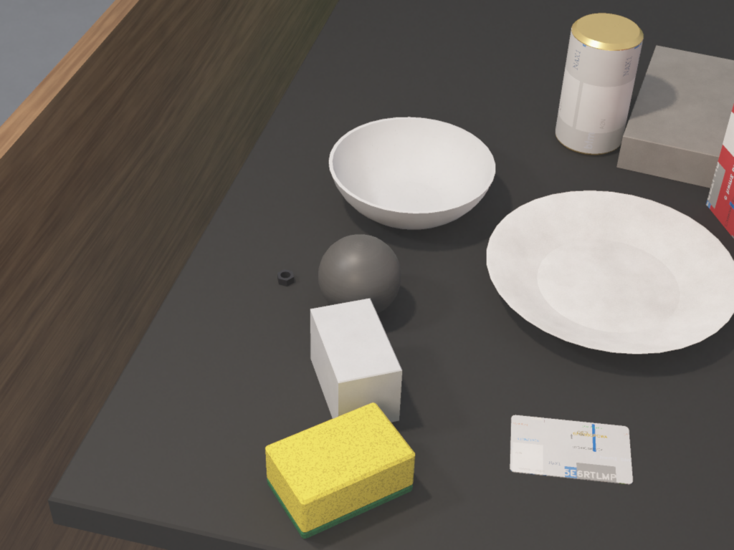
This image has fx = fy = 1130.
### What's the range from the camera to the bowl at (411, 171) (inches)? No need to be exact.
42 inches

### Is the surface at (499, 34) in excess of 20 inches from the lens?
yes

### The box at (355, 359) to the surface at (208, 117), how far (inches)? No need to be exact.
21 inches

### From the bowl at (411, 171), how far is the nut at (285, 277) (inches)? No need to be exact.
7 inches

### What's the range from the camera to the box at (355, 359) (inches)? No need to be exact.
32 inches

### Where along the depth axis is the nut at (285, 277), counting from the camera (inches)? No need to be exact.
38 inches

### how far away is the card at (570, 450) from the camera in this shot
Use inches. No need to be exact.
32 inches

